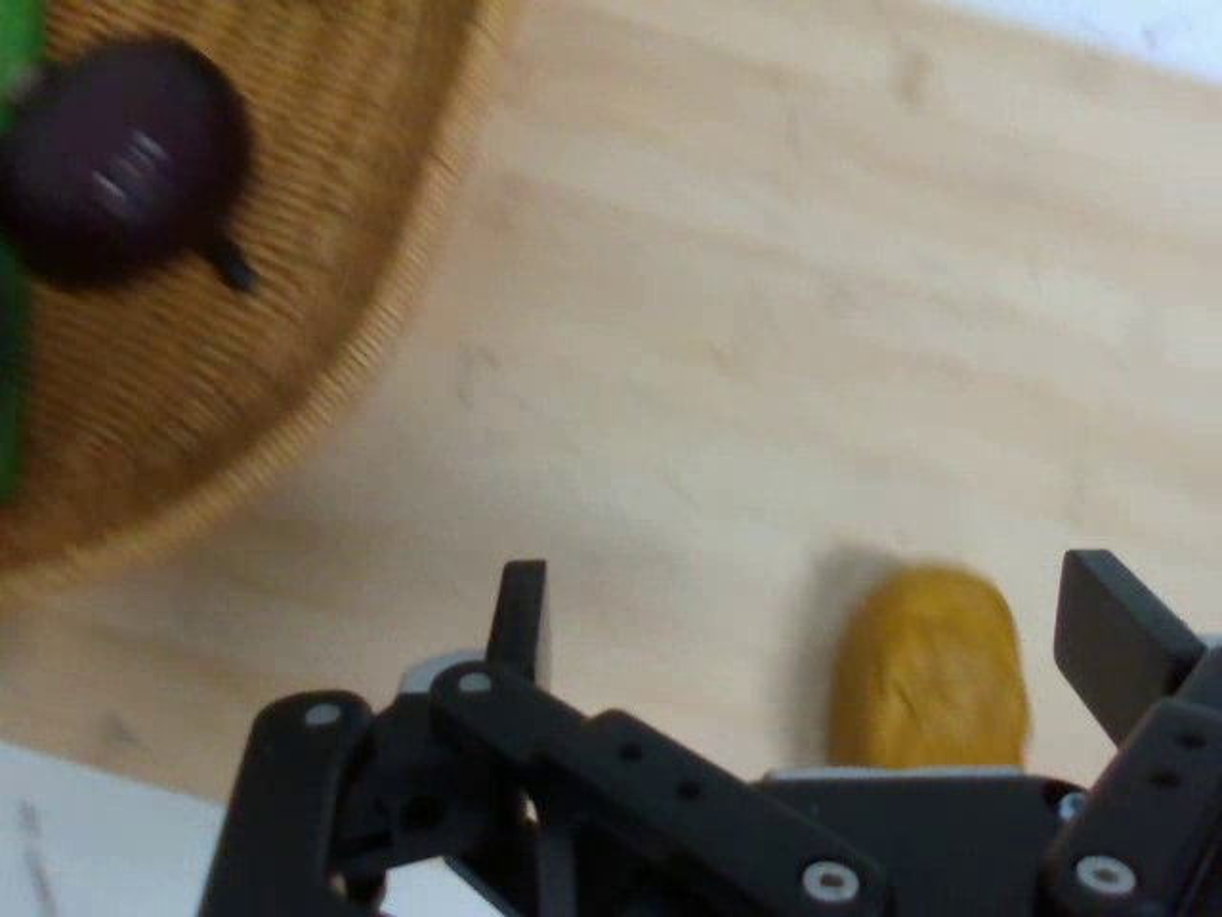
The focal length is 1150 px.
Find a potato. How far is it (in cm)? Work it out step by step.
Location: (930, 671)
Endpoints: (827, 666), (1022, 663)
Span in pixels = √((1022 - 827)² + (666 - 663)²) = 195 px
True span ≈ 6.0 cm
Distance = focal length × true span / span in pixels = 1150 × 6.0 / 195 = 35.4 cm
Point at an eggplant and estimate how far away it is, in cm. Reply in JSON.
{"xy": [123, 165], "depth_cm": 33.4}
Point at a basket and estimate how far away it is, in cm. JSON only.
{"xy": [285, 363], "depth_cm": 39.2}
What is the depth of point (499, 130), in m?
0.423
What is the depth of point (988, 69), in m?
0.440
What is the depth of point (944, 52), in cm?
44.0
